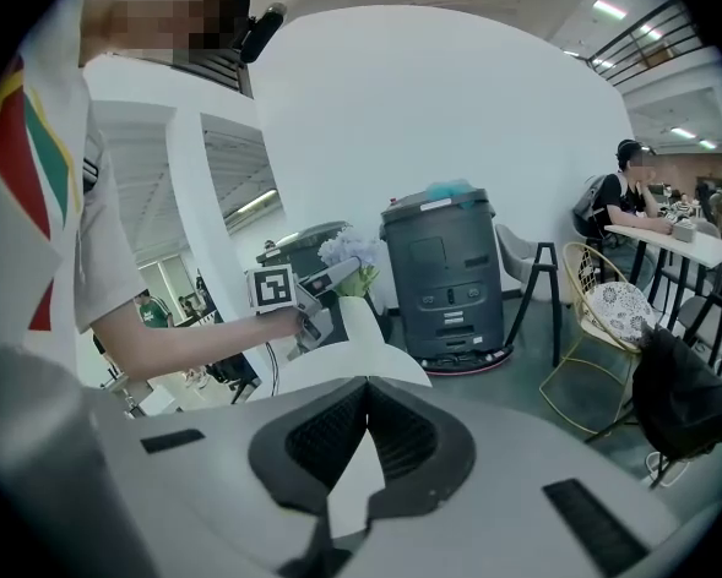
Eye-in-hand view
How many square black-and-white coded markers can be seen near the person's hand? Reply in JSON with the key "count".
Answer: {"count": 1}
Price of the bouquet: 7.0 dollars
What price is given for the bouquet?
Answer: 7.0 dollars
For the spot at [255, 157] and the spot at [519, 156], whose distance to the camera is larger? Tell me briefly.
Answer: Looks like the spot at [255, 157].
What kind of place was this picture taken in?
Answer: It is a large indoor space with white walls, tables and chairs, like a shared work area or café.
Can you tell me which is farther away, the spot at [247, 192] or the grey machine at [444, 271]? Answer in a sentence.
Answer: The spot at [247, 192] is farther.
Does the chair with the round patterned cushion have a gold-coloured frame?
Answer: Yes, it does.
